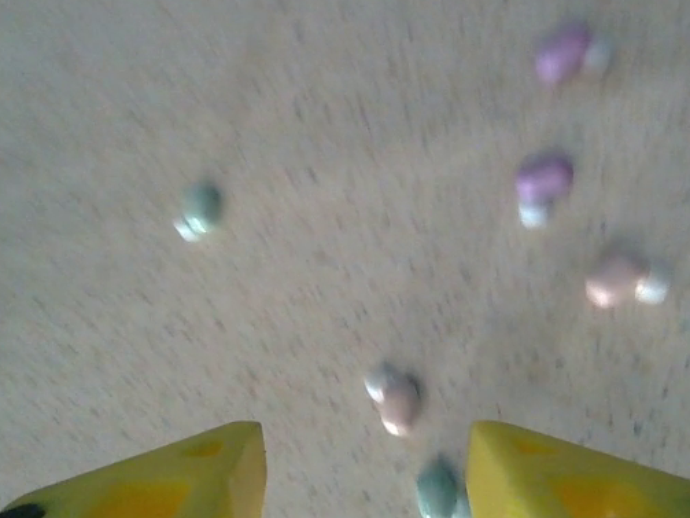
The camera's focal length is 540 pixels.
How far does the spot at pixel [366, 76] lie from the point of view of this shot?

23.5 centimetres

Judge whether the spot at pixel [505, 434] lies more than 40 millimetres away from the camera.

Yes

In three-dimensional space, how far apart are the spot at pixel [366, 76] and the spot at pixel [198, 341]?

15.2 centimetres

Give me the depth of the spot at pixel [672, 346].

18.9 centimetres

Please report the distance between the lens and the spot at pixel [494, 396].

21.4 centimetres

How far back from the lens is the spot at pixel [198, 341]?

27.1 centimetres

